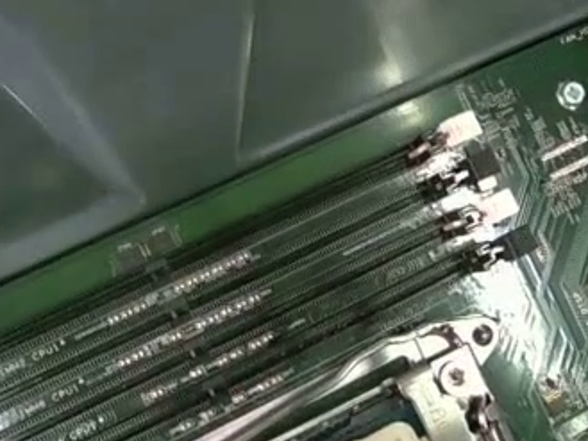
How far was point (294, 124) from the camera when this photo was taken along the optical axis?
154mm

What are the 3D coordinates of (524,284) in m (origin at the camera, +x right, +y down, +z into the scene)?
(0.061, 0.017, 0.182)

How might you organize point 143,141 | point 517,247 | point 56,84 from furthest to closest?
point 517,247 → point 143,141 → point 56,84

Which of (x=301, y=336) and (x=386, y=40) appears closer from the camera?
(x=386, y=40)

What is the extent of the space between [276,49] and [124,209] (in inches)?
2.89

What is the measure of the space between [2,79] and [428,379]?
128mm

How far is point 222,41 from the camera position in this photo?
86 millimetres

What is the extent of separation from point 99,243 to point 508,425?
4.40 inches

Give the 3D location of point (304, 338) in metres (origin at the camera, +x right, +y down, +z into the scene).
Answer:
(0.003, 0.029, 0.173)

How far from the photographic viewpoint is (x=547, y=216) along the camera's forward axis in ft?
0.607

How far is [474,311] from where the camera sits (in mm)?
180

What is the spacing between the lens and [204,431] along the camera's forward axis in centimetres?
16.9

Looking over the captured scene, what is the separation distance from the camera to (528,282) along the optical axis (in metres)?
0.182

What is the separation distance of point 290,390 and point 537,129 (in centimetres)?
9.4

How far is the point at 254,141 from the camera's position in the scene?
151 millimetres

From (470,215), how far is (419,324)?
0.099 feet

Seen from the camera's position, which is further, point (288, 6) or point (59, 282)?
point (59, 282)

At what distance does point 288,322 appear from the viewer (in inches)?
6.82

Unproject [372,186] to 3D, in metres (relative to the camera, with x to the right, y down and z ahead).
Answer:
(0.020, -0.008, 0.178)

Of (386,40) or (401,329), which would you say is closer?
(386,40)

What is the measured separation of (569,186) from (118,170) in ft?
0.396

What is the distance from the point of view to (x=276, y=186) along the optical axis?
6.96 inches

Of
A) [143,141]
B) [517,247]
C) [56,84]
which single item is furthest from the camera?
[517,247]
